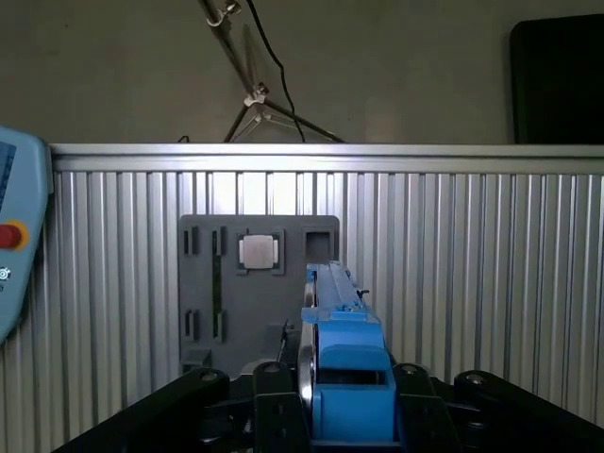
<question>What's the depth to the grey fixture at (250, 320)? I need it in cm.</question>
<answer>48.6</answer>
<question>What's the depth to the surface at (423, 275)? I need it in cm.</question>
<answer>49.0</answer>
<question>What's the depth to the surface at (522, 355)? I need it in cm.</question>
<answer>49.4</answer>
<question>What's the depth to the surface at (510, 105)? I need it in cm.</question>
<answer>127.9</answer>
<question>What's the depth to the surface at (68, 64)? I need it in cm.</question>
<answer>128.5</answer>
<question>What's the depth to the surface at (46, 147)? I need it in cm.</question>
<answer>46.2</answer>
